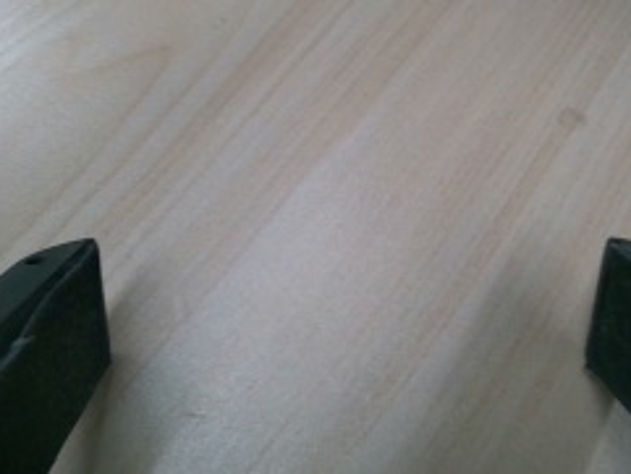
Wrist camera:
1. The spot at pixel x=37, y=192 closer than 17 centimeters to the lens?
Yep.
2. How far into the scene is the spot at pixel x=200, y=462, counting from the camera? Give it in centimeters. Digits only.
9.3
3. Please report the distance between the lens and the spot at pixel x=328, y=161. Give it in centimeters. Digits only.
12.1
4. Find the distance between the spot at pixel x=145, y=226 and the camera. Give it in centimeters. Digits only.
11.2
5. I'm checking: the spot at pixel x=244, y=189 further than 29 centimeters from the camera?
Nope.
